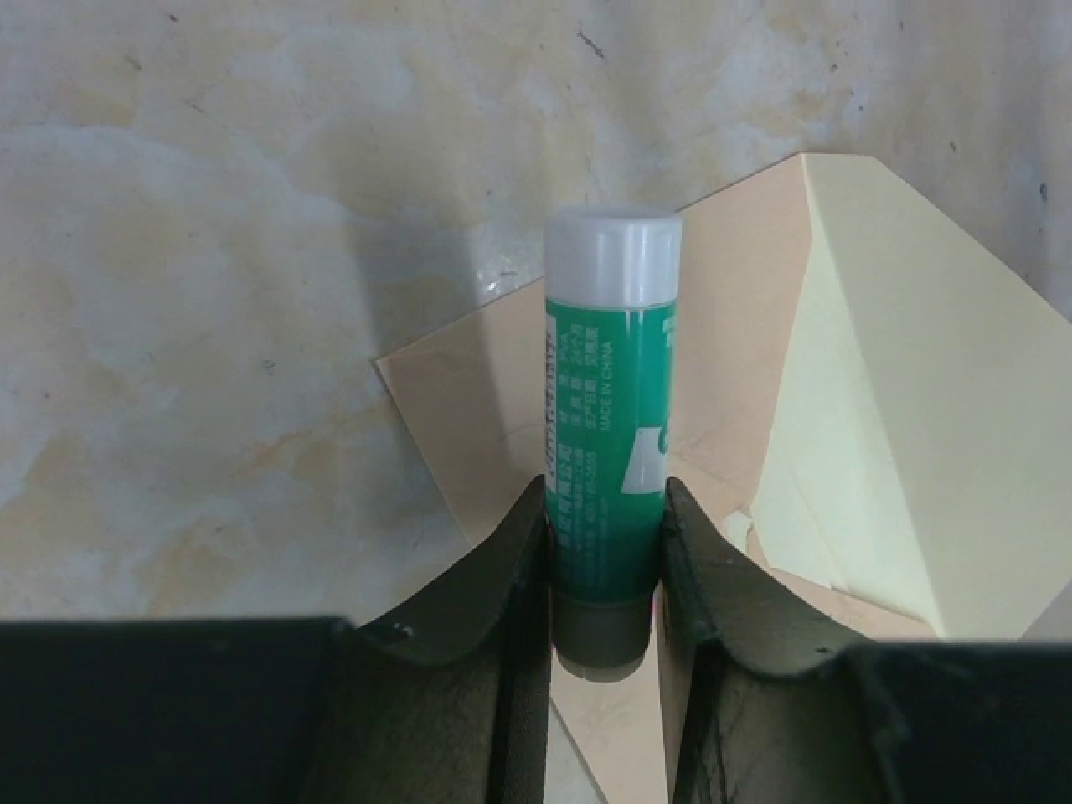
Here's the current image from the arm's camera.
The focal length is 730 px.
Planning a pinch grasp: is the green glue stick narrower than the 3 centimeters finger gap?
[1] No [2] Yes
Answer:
2
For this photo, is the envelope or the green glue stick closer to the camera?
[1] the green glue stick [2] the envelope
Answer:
1
